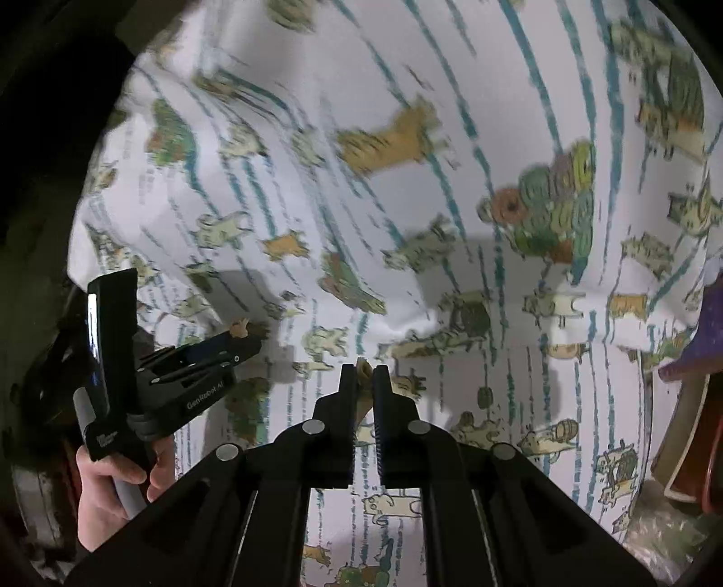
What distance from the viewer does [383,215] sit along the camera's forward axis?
0.397 ft

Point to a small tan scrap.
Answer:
[363, 367]

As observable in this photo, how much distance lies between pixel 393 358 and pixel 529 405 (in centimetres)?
12.0

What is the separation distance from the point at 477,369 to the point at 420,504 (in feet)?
0.396

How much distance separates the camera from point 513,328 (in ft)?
0.618

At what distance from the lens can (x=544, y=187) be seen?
0.299 feet

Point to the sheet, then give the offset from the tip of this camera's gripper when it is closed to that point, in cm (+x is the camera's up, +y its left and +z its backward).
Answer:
(407, 225), offset (7.2, -2.1, 0.3)

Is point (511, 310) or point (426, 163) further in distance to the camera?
point (511, 310)

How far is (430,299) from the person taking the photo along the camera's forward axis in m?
0.192

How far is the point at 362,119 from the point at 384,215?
0.047 m

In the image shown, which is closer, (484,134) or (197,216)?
(484,134)

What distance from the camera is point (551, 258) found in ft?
0.421

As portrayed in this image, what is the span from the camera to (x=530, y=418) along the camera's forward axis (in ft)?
0.559

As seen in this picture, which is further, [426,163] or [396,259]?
[396,259]

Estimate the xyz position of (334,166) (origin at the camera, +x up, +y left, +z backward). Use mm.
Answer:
(58, 11, -109)

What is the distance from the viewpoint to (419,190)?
0.107m

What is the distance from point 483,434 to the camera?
18.1 cm

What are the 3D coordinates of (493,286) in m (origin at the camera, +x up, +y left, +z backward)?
(0.010, -0.091, -0.174)

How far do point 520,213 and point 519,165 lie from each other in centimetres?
2.8
